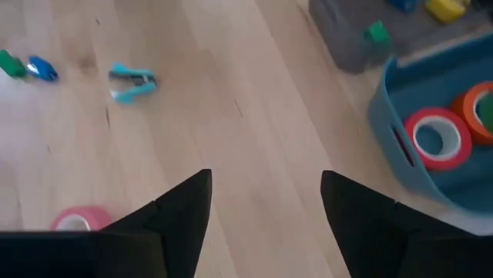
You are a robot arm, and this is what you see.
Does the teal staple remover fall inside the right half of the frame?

no

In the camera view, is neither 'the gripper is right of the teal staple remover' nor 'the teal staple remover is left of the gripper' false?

yes

